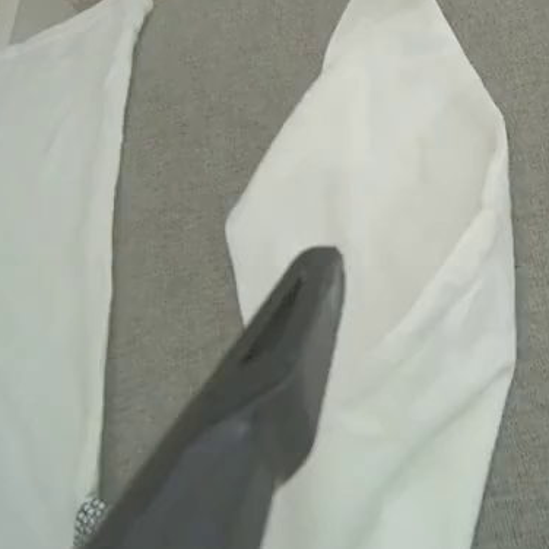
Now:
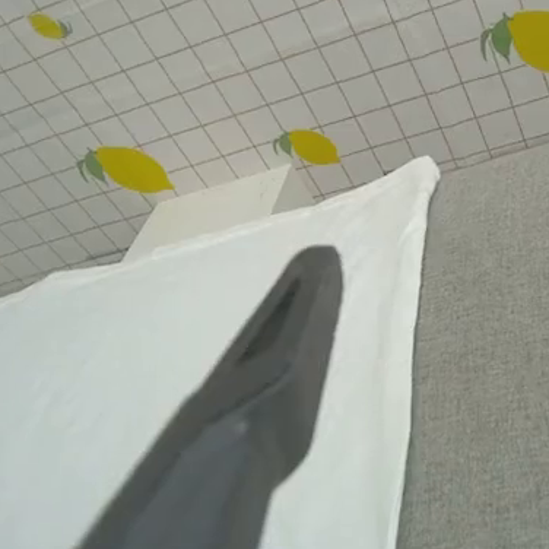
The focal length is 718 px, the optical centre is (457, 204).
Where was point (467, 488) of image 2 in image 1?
[162, 338]
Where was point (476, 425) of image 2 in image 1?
[172, 280]
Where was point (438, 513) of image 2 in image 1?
[138, 362]
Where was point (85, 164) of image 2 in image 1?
out of view
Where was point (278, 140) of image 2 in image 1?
out of view
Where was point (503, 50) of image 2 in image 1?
out of view
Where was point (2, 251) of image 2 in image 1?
out of view
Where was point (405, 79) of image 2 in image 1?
out of view
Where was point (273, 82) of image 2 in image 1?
out of view
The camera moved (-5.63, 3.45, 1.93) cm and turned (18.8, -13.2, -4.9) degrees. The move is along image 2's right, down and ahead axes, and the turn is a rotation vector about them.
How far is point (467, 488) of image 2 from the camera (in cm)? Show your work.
In image 1: (162, 338)
Lens distortion: small
With the camera's turn undone = (162, 338) rotated by (-18.8, 13.2, 4.9) degrees = (299, 567)
Parallax in x = 299 - 467 = -168 px
Pixels from centre = 299 - 457 = -158 px
Depth = (focal length * move right - pixels from centre * move ahead) / parallax = (718 * (-5.63) - (-158) * 1.93) / (-168) = (-4042.34 - (-304.94)) / (-168) = -3737.4 / (-168) = 22.2 cm
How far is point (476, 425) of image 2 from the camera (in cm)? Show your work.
In image 1: (172, 280)
Lens distortion: small
With the camera's turn undone = (172, 280) rotated by (-18.8, 13.2, 4.9) degrees = (320, 504)
Parallax in x = 320 - 476 = -156 px
Pixels from centre = 320 - 457 = -137 px
Depth = (focal length * move right - pixels from centre * move ahead) / parallax = (718 * (-5.63) - (-137) * 1.93) / (-156) = (-4042.34 - (-264.41)) / (-156) = -3777.93 / (-156) = 24.2 cm
